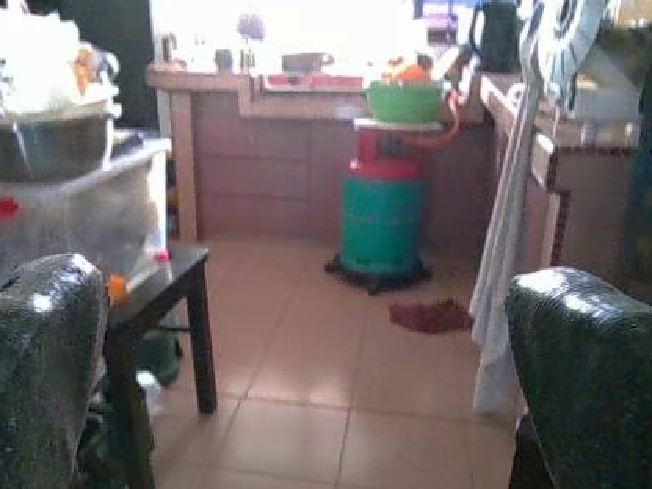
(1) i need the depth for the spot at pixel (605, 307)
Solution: Its depth is about 8.3 cm.
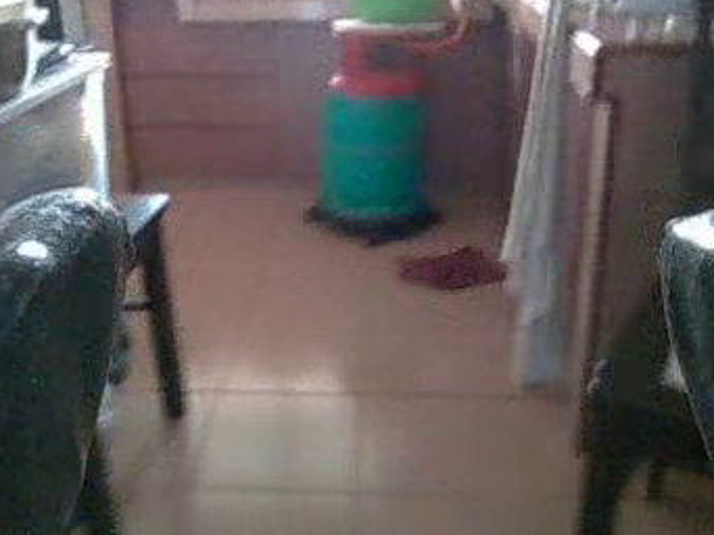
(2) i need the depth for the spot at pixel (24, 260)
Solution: Its depth is about 7.5 cm.
